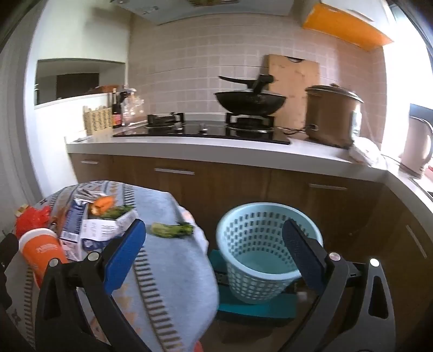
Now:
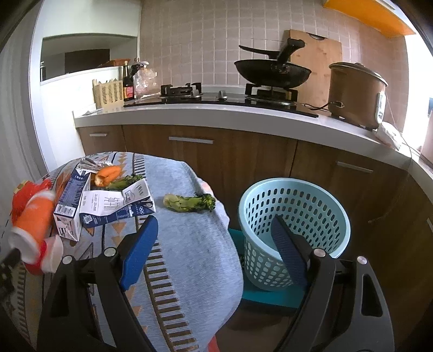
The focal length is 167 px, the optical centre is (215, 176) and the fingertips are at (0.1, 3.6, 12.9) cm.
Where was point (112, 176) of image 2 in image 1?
[106, 206]
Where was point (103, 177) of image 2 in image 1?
[98, 207]
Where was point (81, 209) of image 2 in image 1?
[82, 235]
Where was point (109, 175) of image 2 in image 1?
[103, 206]
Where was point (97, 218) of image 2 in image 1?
[97, 242]
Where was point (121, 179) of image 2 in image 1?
[114, 209]
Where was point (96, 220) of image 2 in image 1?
[96, 245]
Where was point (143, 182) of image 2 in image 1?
[133, 212]
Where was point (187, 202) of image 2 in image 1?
[171, 229]
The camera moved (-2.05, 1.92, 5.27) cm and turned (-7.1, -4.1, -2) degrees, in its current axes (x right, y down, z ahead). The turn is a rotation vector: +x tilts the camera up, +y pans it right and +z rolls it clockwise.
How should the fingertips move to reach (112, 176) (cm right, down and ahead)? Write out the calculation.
Same point in image 1: (106, 206)
Lens distortion: too large to triangulate
Depth by eye ≈ 29.1 cm
Right of the camera ≈ -20.8 cm
Down from the camera ≈ 0.0 cm
Offset = (right, down, depth) − fingertips = (-20.8, 0.0, 29.1) − (0.1, 3.6, 12.9) = (-20.9, -3.6, 16.2) cm
Between the fingers? no
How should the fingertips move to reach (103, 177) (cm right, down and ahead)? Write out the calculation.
Same point in image 1: (98, 207)
Lens distortion: too large to triangulate
Depth by eye ≈ 27.5 cm
Right of the camera ≈ -22.2 cm
Down from the camera ≈ 0.3 cm
Offset = (right, down, depth) − fingertips = (-22.2, 0.3, 27.5) − (0.1, 3.6, 12.9) = (-22.3, -3.3, 14.6) cm
Between the fingers? no
